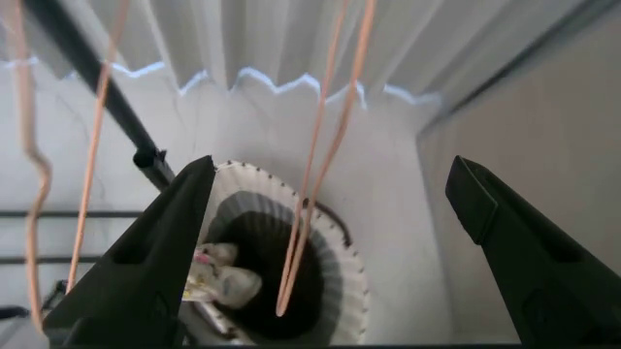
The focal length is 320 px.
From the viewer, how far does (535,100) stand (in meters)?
0.90

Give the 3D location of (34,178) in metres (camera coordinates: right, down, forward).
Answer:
(-0.910, 0.018, 1.037)

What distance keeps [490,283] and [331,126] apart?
815 mm

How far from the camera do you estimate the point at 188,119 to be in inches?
47.73

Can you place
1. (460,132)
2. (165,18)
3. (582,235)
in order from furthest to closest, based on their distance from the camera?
1. (460,132)
2. (165,18)
3. (582,235)

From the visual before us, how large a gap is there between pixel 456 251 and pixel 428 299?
0.689ft

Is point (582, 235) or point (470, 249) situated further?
point (470, 249)

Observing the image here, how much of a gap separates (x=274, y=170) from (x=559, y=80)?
92.9 centimetres

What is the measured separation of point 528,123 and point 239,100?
3.324 ft

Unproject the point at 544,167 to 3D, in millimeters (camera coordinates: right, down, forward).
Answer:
(671, -18, 868)

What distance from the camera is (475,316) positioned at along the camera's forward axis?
105.8 centimetres

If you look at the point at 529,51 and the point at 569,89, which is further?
the point at 529,51

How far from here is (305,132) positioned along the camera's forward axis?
4.260 feet

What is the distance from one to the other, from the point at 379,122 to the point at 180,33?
2.796 ft

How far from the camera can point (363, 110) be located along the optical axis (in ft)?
4.56

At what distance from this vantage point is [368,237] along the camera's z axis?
120.2 cm

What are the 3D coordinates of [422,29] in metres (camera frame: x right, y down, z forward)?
(0.373, -0.464, 1.000)

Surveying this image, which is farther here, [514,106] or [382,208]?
[382,208]

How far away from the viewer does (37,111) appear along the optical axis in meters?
1.11

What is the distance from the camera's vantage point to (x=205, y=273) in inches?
23.56

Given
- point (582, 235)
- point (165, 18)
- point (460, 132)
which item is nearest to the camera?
point (582, 235)

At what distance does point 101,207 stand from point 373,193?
98.4 centimetres

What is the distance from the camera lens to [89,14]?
0.95 m
